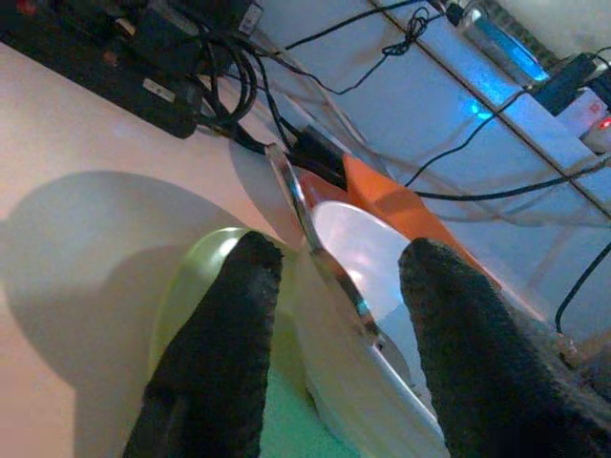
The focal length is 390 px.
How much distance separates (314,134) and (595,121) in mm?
376

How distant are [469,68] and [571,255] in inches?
11.51

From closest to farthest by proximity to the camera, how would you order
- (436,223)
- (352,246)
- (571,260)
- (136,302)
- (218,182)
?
(136,302)
(352,246)
(218,182)
(436,223)
(571,260)

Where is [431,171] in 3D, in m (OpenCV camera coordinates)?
(0.168, -0.083, 0.529)

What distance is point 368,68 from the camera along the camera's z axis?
1.644 ft

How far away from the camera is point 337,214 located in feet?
0.673

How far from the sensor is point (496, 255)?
562 millimetres

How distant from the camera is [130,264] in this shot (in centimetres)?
18.8

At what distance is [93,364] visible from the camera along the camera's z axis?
146mm

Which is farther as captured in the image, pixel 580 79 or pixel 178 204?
pixel 580 79

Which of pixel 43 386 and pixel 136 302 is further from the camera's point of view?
pixel 136 302

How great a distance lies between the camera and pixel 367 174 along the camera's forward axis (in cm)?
40.9

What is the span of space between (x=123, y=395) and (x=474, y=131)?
49.4 centimetres

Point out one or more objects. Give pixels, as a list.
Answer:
- spoon handle [315,242]

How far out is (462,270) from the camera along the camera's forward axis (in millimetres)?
83

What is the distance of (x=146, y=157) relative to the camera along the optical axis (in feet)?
0.868

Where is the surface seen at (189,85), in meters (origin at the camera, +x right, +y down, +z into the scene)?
(-0.096, -0.120, 0.315)

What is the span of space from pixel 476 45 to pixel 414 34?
74 millimetres
